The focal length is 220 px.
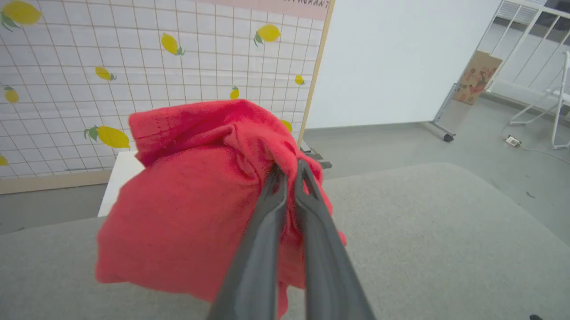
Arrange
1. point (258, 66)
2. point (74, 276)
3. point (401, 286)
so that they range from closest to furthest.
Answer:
point (74, 276) < point (401, 286) < point (258, 66)

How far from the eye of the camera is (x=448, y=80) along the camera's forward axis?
48.05 inches

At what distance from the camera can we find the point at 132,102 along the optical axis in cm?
60.1

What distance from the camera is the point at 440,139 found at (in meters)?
1.34

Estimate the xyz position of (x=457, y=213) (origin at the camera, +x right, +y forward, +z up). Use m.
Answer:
(0.350, 0.433, -0.123)

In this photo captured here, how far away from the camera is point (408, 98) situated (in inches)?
46.87

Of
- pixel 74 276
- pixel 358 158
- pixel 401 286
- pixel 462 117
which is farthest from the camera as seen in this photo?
pixel 462 117

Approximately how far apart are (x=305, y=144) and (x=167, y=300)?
84.7cm

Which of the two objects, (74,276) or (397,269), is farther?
(397,269)

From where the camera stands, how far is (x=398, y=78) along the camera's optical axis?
108.0cm

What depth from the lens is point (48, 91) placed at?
51.5 centimetres

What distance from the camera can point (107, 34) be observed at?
1.616 ft

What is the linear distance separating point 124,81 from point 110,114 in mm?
111

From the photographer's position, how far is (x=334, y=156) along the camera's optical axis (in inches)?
40.78

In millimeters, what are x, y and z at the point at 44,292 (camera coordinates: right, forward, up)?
(-265, 224, -155)

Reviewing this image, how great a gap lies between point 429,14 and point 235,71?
88.4 cm

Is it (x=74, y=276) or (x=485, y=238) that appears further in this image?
(x=485, y=238)

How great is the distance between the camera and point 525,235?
38.9cm

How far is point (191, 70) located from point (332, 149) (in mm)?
716

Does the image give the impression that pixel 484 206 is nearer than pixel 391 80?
Yes

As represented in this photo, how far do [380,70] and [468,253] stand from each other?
2.832ft

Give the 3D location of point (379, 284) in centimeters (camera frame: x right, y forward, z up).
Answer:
(13.0, 29.3, -17.9)

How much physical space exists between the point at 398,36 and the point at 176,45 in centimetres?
88.3
